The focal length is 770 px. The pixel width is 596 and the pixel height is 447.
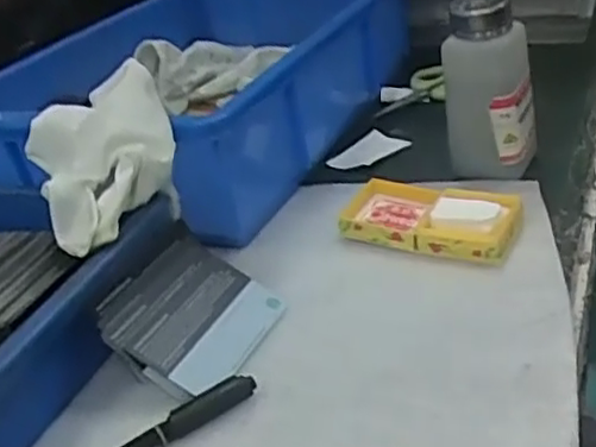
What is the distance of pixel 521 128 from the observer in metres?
0.507

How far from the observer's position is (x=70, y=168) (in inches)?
17.41

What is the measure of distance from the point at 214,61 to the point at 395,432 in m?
0.491

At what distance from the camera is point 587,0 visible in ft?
2.314

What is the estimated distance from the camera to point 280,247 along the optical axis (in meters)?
0.507

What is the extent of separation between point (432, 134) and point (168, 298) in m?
0.300

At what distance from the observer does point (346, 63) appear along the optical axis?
64.6 centimetres

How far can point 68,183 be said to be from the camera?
431 millimetres

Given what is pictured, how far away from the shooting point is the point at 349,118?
65.8cm

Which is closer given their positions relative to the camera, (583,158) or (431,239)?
(431,239)

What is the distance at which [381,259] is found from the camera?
47.1 cm

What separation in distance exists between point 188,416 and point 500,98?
28.1cm

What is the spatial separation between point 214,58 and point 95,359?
41.5cm

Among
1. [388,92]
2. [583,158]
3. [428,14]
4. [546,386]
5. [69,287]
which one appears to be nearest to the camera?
[546,386]

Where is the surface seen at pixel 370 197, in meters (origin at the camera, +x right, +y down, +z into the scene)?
(0.050, -0.018, 0.521)

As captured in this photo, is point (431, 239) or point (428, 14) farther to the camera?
point (428, 14)

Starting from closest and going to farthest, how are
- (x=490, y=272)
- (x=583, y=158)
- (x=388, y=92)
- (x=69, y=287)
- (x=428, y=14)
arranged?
(x=69, y=287), (x=490, y=272), (x=583, y=158), (x=388, y=92), (x=428, y=14)

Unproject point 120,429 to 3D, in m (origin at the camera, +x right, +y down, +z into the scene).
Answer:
(-0.087, 0.102, 0.393)

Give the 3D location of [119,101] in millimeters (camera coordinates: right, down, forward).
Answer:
(-102, -71, 460)

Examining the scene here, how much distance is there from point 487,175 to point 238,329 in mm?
213

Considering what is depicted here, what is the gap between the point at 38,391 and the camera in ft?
1.252

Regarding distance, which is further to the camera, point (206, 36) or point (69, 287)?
point (206, 36)
